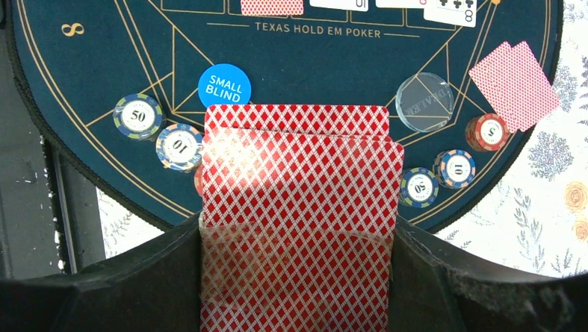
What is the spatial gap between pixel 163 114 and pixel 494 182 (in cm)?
35.7

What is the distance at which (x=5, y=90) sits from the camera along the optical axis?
0.289m

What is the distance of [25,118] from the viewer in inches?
11.45

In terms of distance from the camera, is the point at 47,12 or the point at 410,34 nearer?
the point at 47,12

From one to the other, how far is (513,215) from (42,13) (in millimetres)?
514

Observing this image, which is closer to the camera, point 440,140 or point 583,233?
point 440,140

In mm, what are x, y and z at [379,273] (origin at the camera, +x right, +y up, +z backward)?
(9, -11, -33)

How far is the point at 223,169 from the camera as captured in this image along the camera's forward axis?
104 millimetres

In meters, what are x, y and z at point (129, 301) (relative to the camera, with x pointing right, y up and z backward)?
(-0.016, -0.013, -0.032)

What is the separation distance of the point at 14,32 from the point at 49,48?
0.031 meters

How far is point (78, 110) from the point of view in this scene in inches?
11.42

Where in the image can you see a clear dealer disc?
(424, 101)

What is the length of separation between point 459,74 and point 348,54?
5.03 inches

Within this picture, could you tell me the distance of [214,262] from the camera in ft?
0.342

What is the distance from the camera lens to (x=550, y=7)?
375 mm

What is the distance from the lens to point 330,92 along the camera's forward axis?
1.089 feet

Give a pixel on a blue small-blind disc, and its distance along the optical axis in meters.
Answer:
(224,85), 0.311 meters

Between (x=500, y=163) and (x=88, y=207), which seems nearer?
(x=88, y=207)

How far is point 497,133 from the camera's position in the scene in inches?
13.44
